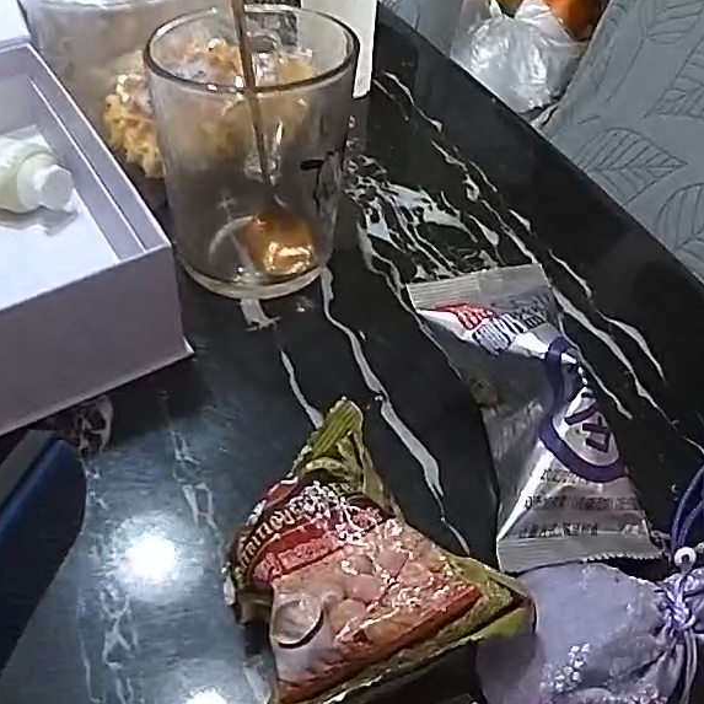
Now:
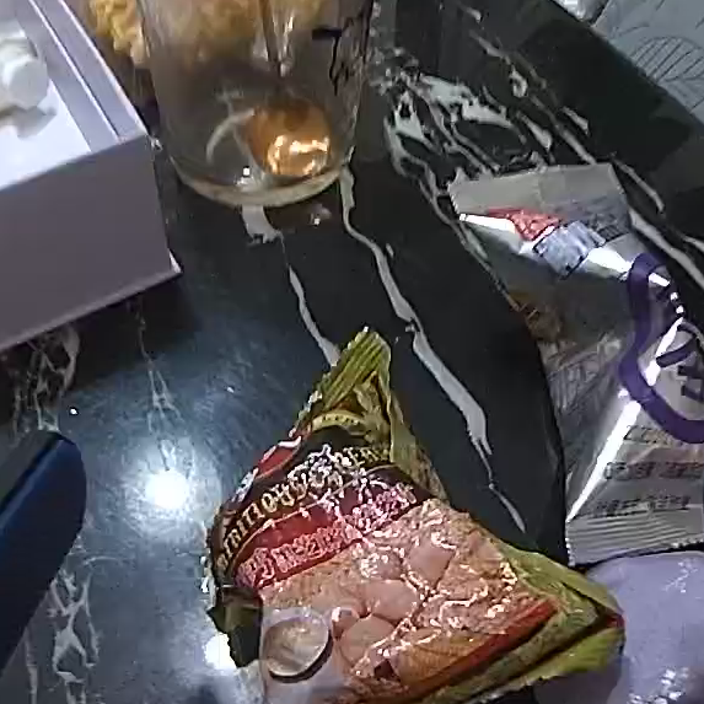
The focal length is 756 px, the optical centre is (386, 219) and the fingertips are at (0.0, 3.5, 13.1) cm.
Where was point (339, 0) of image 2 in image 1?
[321, 134]
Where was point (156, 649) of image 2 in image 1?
[185, 642]
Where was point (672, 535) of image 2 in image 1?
[583, 552]
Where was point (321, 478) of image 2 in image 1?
[313, 504]
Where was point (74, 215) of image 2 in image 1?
[106, 311]
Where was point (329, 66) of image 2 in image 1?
[313, 188]
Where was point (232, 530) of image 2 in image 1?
[248, 544]
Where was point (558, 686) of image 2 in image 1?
[489, 654]
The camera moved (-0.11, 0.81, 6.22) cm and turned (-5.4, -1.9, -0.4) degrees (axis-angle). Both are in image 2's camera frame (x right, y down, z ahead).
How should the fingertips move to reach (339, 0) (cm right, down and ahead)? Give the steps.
Same point in image 1: (321, 134)
Lens distortion: too large to triangulate
Estimated depth: about 22.3 cm
Right of the camera: about -1.4 cm
Down from the camera: about -6.7 cm
From the fingertips = (right, down, depth) - fingertips = (-1.4, -6.7, 22.3) - (0.0, 3.5, 13.1) = (-1.4, -10.2, 9.2) cm
Between the fingers? no
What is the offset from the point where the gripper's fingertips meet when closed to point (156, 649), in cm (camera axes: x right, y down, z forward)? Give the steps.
Same point in image 1: (185, 642)
Lens distortion: too large to triangulate
Estimated depth: about 15.7 cm
Right of the camera: about -5.6 cm
Down from the camera: about 10.5 cm
From the fingertips = (right, down, depth) - fingertips = (-5.6, 10.5, 15.7) - (0.0, 3.5, 13.1) = (-5.6, 7.0, 2.6) cm
Between the fingers? no
